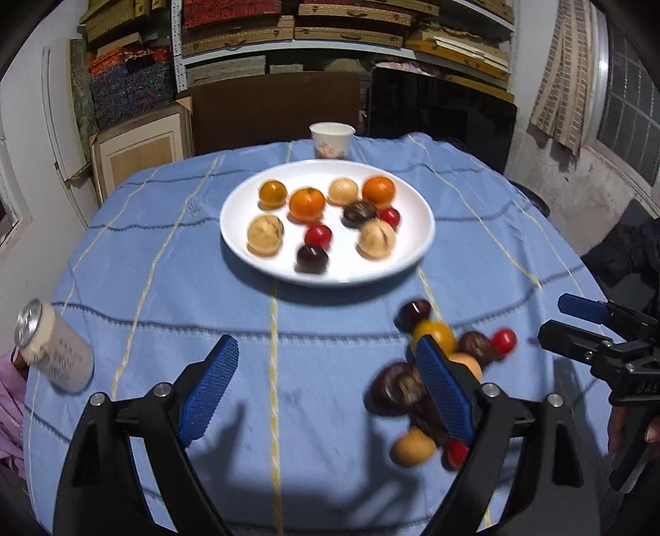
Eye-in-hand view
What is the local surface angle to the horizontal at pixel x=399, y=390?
7 deg
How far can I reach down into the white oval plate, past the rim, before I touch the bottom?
33 mm
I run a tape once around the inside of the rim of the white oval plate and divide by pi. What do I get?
245 mm
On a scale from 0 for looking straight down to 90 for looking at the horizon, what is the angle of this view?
43 deg
